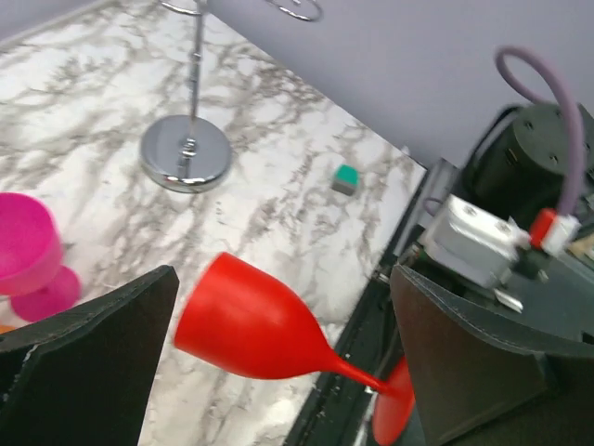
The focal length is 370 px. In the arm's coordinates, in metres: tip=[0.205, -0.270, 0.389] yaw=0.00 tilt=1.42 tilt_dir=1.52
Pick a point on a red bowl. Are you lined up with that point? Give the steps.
Red bowl: at (246, 320)
Spot straight below the gripper: (233, 341)
Error right in the image ≈ 0.007 m
Error up in the image ≈ 0.013 m
Image right, in the arm's axes = (cos(yaw), sin(yaw)) = (cos(0.00), sin(0.00)) = (1.000, 0.000)
Image up, in the arm's axes = (-sin(yaw), cos(yaw)) = (0.000, 1.000)
Move = error right × image right + error up × image up = 0.007 × (1.000, 0.000) + 0.013 × (0.000, 1.000) = (0.007, 0.013) m
New position = tip + move = (0.205, -0.270) + (0.007, 0.013) = (0.212, -0.257) m
Length of the move = √(0.007² + 0.013²) = 0.015 m
Lined up (within 0.02 m)? 0.015 < 0.02, so yes
